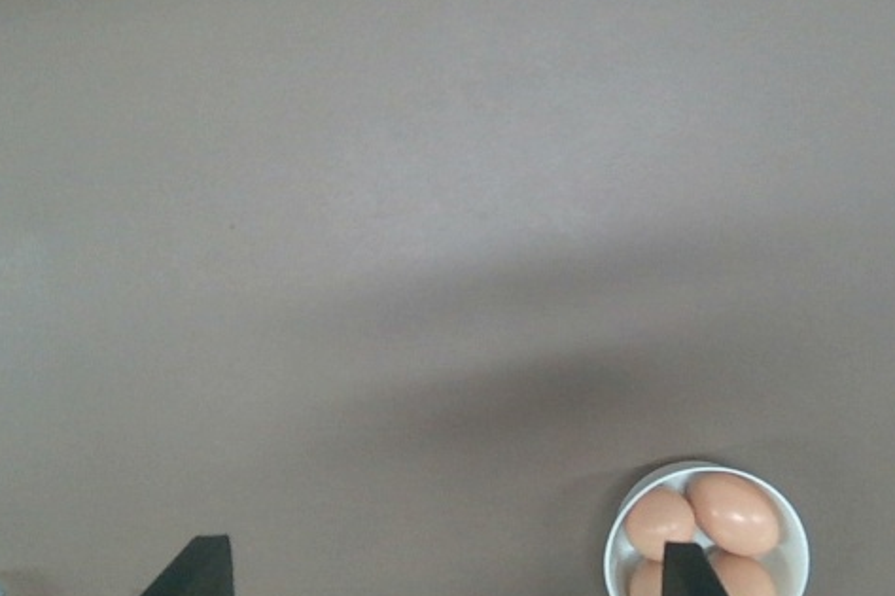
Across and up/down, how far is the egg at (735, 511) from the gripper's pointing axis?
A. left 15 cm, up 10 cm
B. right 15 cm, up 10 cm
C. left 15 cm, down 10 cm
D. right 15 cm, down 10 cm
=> D
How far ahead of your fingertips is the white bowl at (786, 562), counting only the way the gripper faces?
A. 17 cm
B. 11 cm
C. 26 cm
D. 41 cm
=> C
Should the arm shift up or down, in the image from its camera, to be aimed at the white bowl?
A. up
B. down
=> B
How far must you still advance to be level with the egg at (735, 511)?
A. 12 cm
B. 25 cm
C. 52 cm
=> B
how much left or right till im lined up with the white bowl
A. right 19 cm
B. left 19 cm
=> A
